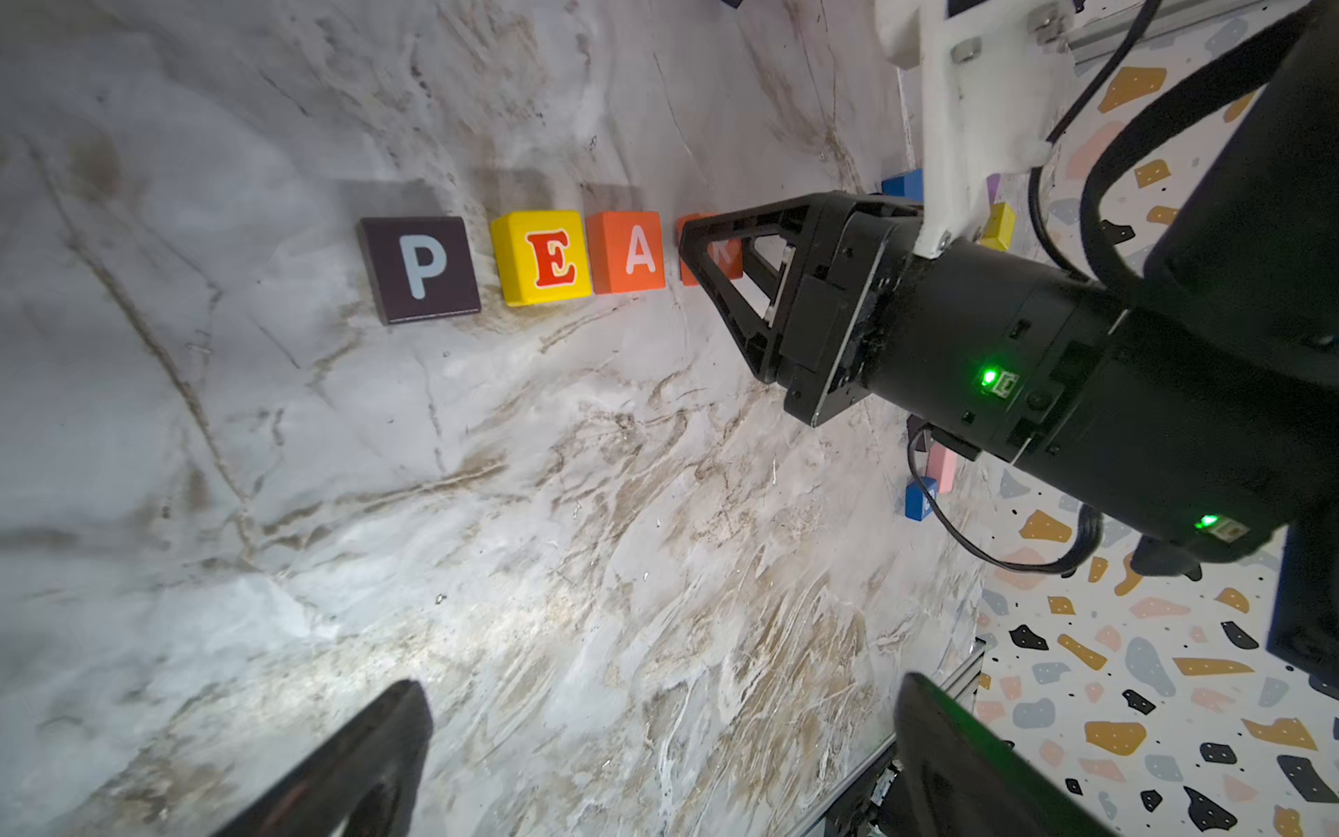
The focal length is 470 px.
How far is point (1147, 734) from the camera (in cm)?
56.2
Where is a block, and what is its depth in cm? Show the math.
Pixel: (537, 239)
Edges: (497, 262), (586, 249)
Apparent size = √((586 − 497)² + (262 − 249)²) = 90 px
Actual size ≈ 3.2 cm
Depth = focal length × actual size / apparent size = 470 × 3.2 / 90 = 16.7 cm
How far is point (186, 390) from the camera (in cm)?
13.1
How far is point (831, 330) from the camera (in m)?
0.14
